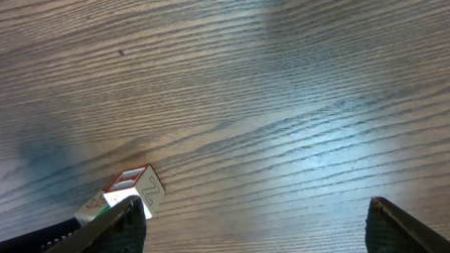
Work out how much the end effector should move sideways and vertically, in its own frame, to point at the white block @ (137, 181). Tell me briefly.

Go 9.1 cm left and 9.4 cm down.

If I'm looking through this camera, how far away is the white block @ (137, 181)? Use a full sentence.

The image puts the white block @ (137, 181) at a depth of 25.1 cm.

